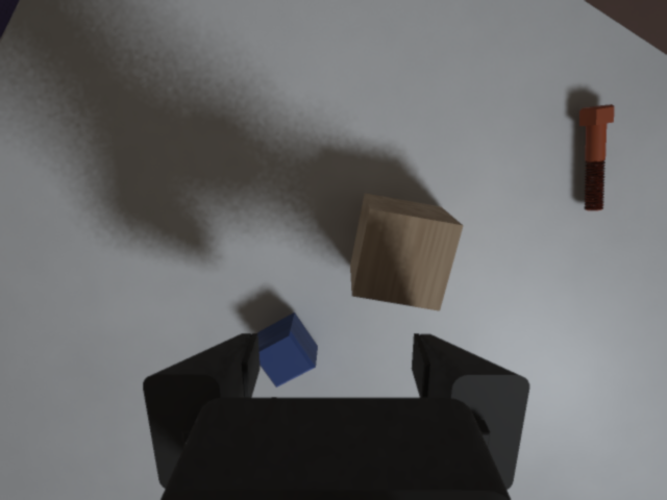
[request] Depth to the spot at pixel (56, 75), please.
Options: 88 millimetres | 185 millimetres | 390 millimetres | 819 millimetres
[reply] 185 millimetres
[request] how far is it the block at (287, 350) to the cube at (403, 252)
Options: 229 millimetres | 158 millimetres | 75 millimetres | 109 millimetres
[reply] 75 millimetres
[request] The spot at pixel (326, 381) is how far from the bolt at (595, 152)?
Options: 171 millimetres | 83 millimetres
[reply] 171 millimetres
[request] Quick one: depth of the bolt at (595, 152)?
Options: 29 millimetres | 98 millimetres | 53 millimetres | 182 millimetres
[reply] 182 millimetres
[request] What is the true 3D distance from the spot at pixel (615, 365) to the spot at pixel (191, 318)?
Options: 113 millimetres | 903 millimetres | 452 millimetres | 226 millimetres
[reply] 226 millimetres
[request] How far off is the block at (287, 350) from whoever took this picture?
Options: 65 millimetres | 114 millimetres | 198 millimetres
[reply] 198 millimetres
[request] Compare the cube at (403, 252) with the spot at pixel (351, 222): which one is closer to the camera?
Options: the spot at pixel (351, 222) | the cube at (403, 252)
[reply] the cube at (403, 252)
